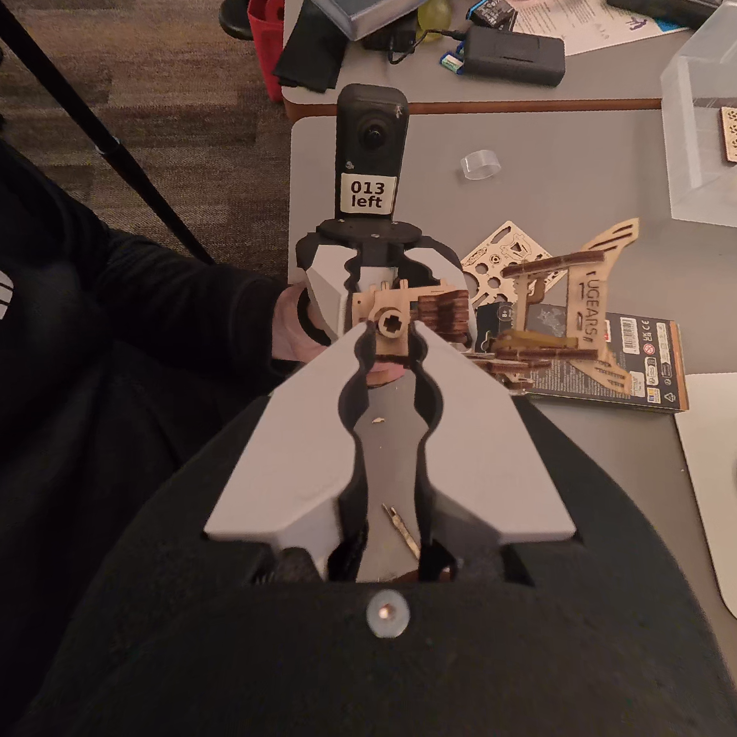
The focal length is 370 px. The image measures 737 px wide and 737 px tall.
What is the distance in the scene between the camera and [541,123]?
1.474 feet

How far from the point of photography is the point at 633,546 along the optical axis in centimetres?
5.9

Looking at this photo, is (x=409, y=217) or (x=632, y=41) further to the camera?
(x=632, y=41)

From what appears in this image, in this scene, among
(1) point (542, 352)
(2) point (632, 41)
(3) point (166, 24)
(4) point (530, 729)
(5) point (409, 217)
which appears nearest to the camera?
(4) point (530, 729)

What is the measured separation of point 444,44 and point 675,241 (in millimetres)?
398

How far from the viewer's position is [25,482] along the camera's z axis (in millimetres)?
211

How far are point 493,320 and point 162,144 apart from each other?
57.40 inches

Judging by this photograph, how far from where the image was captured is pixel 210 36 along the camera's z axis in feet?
4.692

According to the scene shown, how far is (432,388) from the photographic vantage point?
99mm

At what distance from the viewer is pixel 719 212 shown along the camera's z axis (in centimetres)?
38.2

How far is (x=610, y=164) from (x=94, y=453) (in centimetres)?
59.7

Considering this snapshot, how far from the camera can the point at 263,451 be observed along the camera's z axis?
8.1 centimetres

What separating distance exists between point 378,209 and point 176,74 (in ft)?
5.373

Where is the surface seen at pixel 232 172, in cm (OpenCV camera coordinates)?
(-45.5, -66.8, 126.2)

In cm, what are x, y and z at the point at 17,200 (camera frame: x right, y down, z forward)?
(-23.2, -11.3, 25.8)

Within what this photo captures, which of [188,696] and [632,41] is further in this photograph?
[632,41]

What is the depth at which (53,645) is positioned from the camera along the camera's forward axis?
8.15 inches

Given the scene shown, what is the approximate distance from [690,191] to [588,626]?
0.504 meters

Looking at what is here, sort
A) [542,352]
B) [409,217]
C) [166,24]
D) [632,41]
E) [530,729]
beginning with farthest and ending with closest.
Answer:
1. [166,24]
2. [632,41]
3. [409,217]
4. [542,352]
5. [530,729]

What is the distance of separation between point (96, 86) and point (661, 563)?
198.6 centimetres

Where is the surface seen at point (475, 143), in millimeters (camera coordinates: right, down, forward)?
(136, -284, 445)

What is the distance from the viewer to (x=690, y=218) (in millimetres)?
402

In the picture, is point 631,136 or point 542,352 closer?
point 542,352
